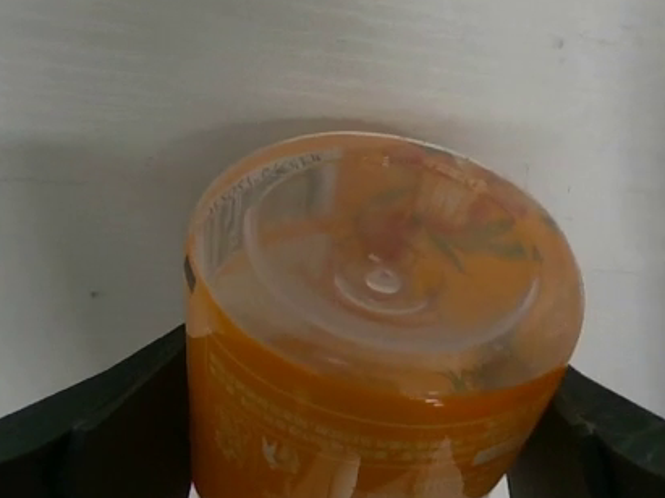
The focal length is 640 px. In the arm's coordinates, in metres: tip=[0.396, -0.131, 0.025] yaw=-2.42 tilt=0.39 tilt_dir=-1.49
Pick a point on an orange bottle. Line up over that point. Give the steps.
Orange bottle: at (384, 293)
Going straight down, the gripper lands at: (351, 337)
Offset right in the image ~ -0.001 m
Offset up in the image ~ 0.037 m
Image right, in the arm's axes = (cos(yaw), sin(yaw)) = (cos(-2.42), sin(-2.42)) = (-0.751, -0.661)
Image up, in the arm's axes = (-sin(yaw), cos(yaw)) = (0.661, -0.751)
Move = offset right * image right + offset up * image up = -0.001 * (-0.751, -0.661) + 0.037 * (0.661, -0.751) = (0.025, -0.027) m
Target = tip + move = (0.396, -0.131) + (0.025, -0.027) = (0.421, -0.158) m
Distance to move = sqrt(0.025**2 + (-0.027)**2) = 0.037 m
Lined up before moving (within 0.02 m)? 0.037 >= 0.02, so no
